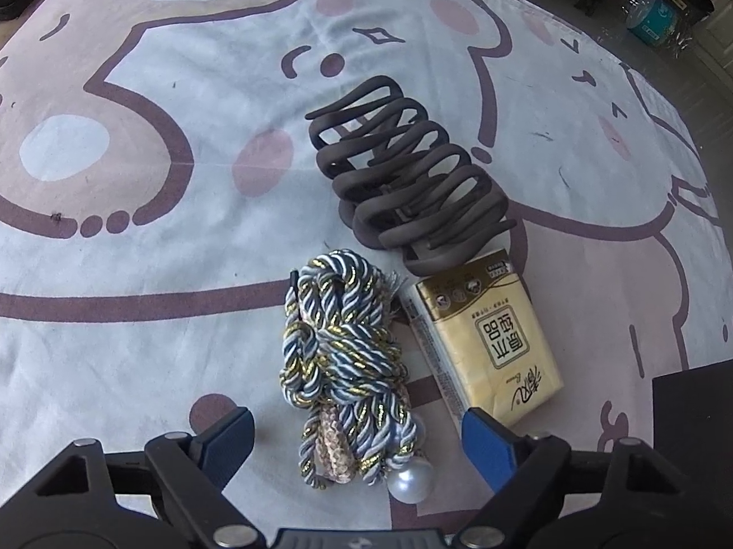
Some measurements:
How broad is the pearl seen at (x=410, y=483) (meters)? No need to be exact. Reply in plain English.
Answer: The width of the pearl seen at (x=410, y=483) is 0.02 meters.
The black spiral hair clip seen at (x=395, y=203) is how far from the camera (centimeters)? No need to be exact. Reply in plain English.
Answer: The estimated depth of the black spiral hair clip seen at (x=395, y=203) from the camera is 16 centimeters.
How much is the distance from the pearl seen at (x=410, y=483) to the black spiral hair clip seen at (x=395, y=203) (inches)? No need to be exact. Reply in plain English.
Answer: The actual distance between the pearl seen at (x=410, y=483) and the black spiral hair clip seen at (x=395, y=203) is close to 4 inches.
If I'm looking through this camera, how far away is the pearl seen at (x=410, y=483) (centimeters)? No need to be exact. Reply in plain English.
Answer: From the viewpoint of this photo, the pearl seen at (x=410, y=483) is 15 centimeters away.
